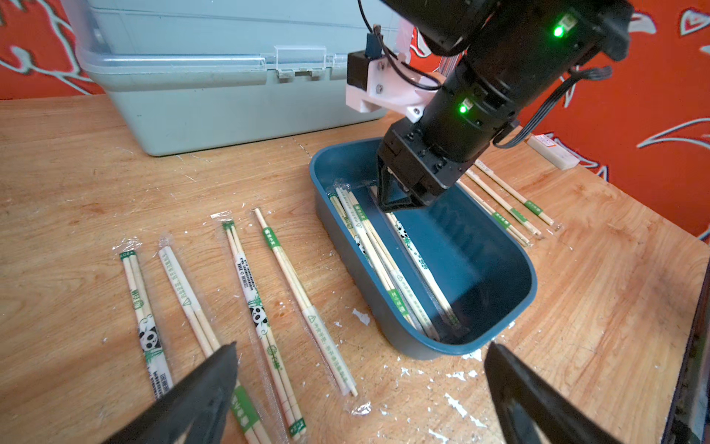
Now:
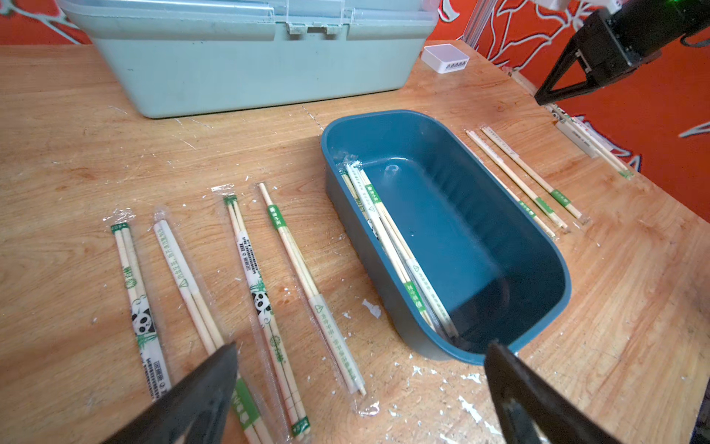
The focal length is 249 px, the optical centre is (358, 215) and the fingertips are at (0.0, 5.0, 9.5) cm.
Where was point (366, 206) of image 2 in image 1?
[354, 223]
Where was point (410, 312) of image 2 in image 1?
[394, 317]
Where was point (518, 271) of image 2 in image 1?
[493, 274]
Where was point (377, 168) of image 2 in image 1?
[364, 189]
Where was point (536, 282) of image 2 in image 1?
[509, 283]
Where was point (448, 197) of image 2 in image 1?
[429, 212]
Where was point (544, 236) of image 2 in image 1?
[512, 241]
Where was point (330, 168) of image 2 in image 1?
[318, 191]
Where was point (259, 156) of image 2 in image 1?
[254, 185]
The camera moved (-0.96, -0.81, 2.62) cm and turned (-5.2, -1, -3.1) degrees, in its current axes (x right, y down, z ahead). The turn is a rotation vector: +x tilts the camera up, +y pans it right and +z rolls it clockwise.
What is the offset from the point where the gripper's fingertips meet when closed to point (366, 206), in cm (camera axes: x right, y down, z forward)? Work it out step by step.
Same point in image 1: (354, 223)
Lens distortion: small
Without the rotation = (354, 223) rotated by (5.2, 1, 3.1) degrees = (359, 200)
Disparity in x = 359 - 366 = -7 px, too small to triangulate
Estimated depth ~ 27.3 cm
Right of the camera = (x - centre x) * depth / focal length = (366 - 358) * 27.3 / 249 = 0.9 cm
Down from the camera = (y - centre y) * depth / focal length = (206 - 215) * 27.3 / 249 = -1.0 cm
From the fingertips = (right, down, depth) - fingertips = (0.9, -1.0, 27.3) - (0.0, 5.0, 9.5) = (0.9, -6.0, 17.8) cm
Would closing now pinch that exact spot? no
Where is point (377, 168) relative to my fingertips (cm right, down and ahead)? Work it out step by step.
Same point in image 1: (364, 189)
Lens distortion: small
Without the rotation = (364, 189) rotated by (5.2, 1, 3.1) degrees = (370, 166)
Disparity in x = 370 - 377 = -7 px, too small to triangulate
Estimated depth ~ 32.3 cm
Right of the camera ~ 2.5 cm
Down from the camera ~ -5.7 cm
From the fingertips = (right, down, depth) - fingertips = (2.5, -5.7, 32.3) - (0.0, 5.0, 9.5) = (2.5, -10.7, 22.8) cm
Would closing now pinch that exact spot? no
